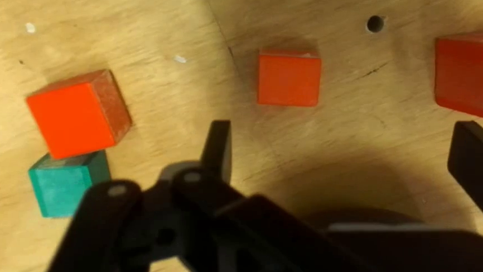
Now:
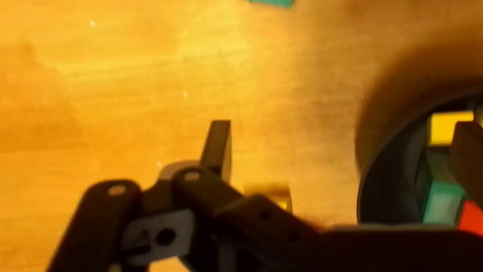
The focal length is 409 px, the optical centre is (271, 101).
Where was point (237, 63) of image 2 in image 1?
hidden
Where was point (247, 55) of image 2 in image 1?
hidden
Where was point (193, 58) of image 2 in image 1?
[31, 270]
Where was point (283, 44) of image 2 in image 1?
hidden
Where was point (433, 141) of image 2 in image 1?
out of view
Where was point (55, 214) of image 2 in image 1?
out of view
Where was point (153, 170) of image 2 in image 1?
out of view
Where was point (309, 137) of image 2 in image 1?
out of view
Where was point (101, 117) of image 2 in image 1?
out of view
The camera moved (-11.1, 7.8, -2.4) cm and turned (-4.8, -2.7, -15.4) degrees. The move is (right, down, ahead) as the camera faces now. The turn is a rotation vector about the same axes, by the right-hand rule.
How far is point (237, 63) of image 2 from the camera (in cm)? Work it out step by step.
In image 1: hidden, so can't triangulate
Depth ≈ 31.4 cm
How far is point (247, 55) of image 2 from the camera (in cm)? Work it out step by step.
In image 1: hidden, so can't triangulate
Depth ≈ 31.0 cm
